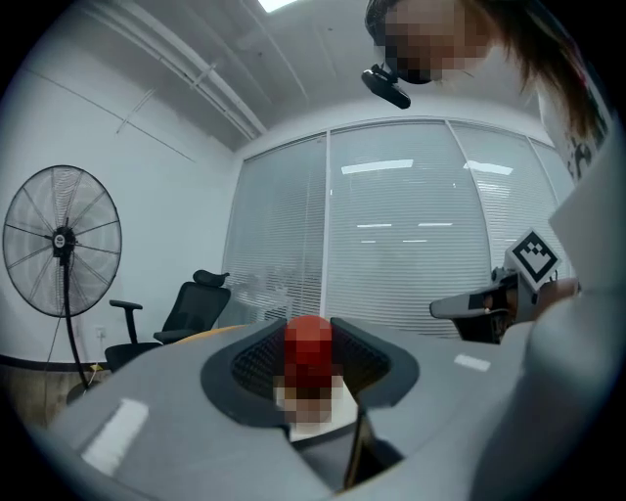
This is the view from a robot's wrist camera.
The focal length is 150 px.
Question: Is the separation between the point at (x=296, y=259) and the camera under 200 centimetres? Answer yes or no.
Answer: yes

